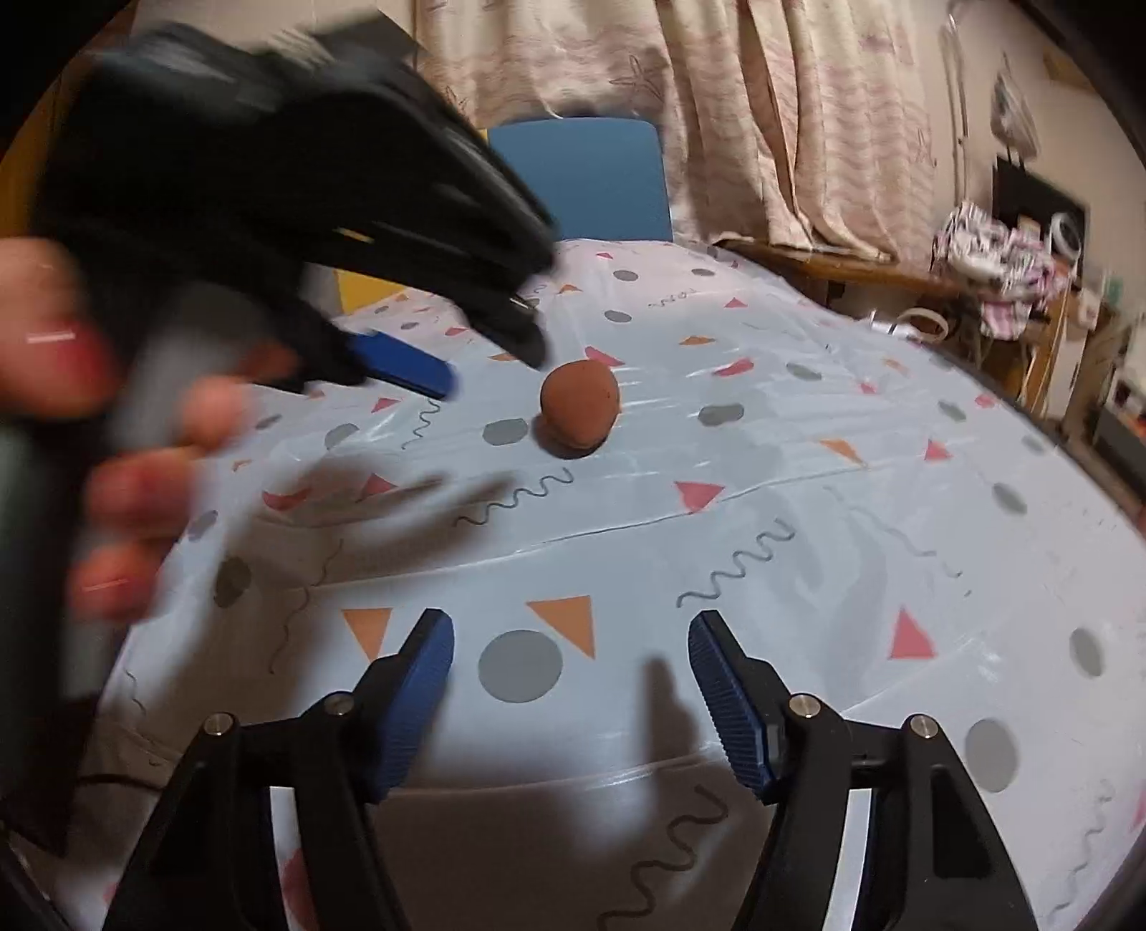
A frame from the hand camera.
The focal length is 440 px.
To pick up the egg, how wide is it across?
4.5 cm
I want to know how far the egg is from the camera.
24.7 cm
